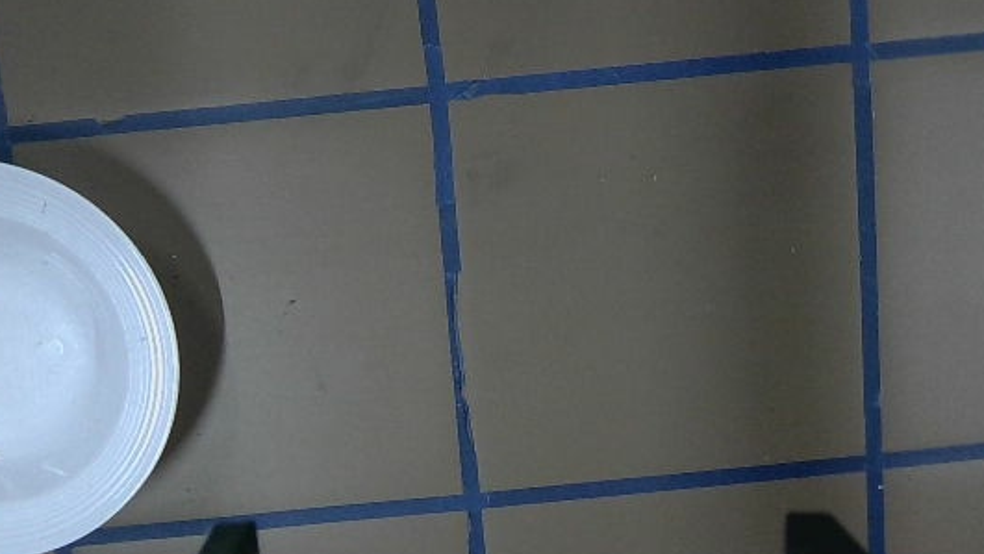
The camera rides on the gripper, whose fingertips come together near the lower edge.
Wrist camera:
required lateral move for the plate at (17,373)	Left.
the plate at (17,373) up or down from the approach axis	Down.
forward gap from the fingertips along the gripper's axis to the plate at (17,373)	0.325 m.
